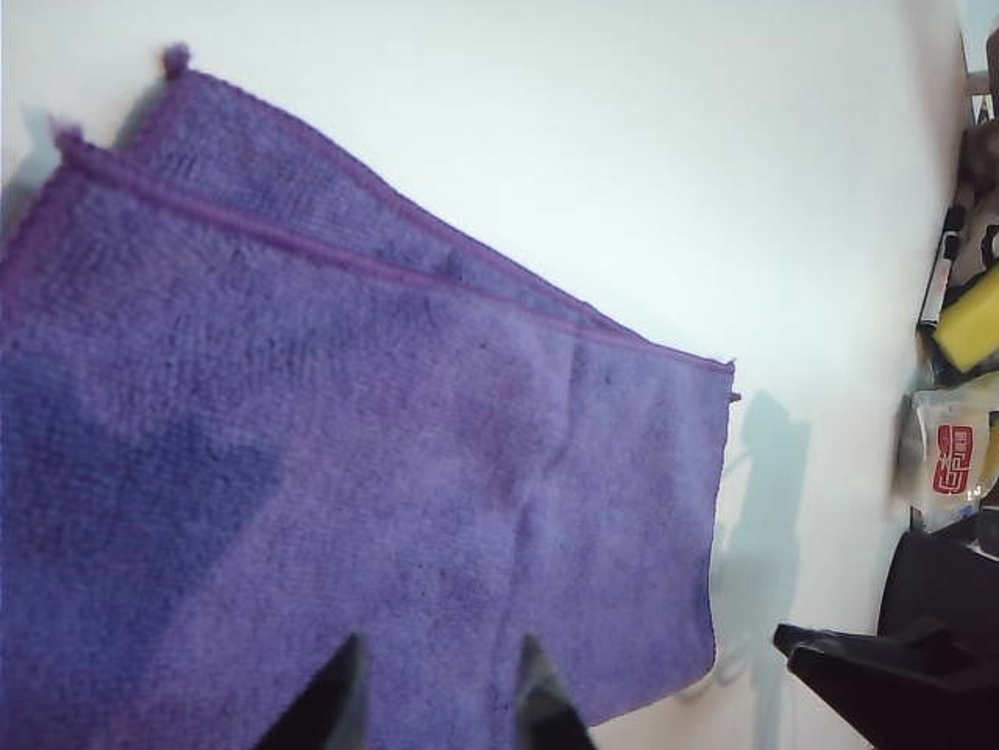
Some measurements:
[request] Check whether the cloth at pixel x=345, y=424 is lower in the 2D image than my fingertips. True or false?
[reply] False.
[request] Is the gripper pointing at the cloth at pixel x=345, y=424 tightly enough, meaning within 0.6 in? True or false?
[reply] False.
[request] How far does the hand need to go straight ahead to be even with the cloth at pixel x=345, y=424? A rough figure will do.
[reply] 6 cm.
